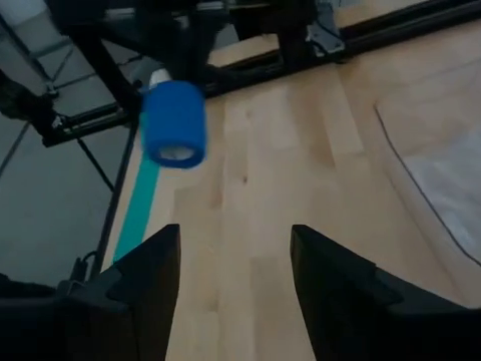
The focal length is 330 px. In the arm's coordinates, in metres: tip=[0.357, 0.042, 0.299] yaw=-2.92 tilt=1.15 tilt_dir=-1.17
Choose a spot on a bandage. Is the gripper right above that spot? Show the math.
Bandage: at (174, 122)
Spot straight below the gripper: below the picture
Gap right in the picture ≈ -0.042 m
Gap up in the picture ≈ 0.125 m
Picture right, in the arm's axes = (cos(yaw), sin(yaw)) = (cos(-2.92), sin(-2.92)) = (-0.976, -0.220)
Picture up, in the arm's axes = (-sin(yaw), cos(yaw)) = (0.220, -0.976)
Move = gap right * picture right + gap up * picture up = -0.042 * (-0.976, -0.220) + 0.125 * (0.220, -0.976) = (0.068, -0.113) m
Target = tip + move = (0.357, 0.042) + (0.068, -0.113) = (0.425, -0.071) m
Distance to move = sqrt(0.068^2 + (-0.113)^2) = 0.132 m
Lined up (within 0.02 m)? 0.132 >= 0.02, so no
